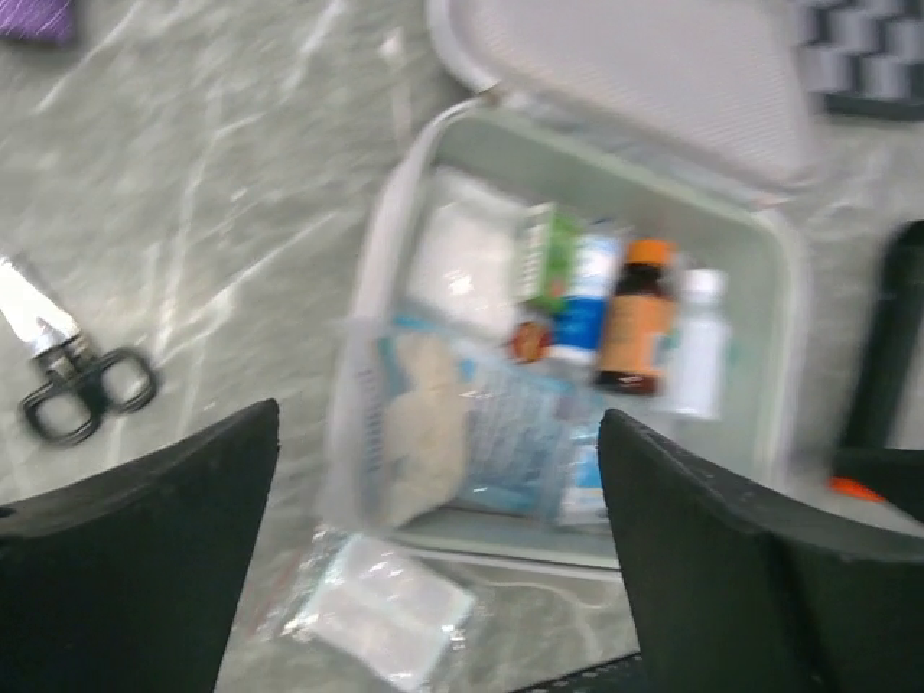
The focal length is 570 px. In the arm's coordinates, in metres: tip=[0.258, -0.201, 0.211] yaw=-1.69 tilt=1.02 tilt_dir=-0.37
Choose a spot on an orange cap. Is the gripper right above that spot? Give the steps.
Orange cap: pixel (650, 251)
Going straight down, the gripper lands at: (356, 410)
Offset right in the picture ≈ 0.194 m
Offset up in the picture ≈ 0.102 m
Picture right, in the arm's axes = (cos(yaw), sin(yaw)) = (cos(-1.69), sin(-1.69)) = (-0.119, -0.993)
Picture up, in the arm's axes = (-sin(yaw), cos(yaw)) = (0.993, -0.119)
Move = offset right × picture right + offset up × picture up = 0.194 × (-0.119, -0.993) + 0.102 × (0.993, -0.119) = (0.078, -0.205) m
Target = tip + move = (0.258, -0.201) + (0.078, -0.205) = (0.336, -0.406) m
Length of the move = √(0.078² + (-0.205)²) = 0.219 m
Lined up (within 0.02 m)? 0.219 ≥ 0.02, so no
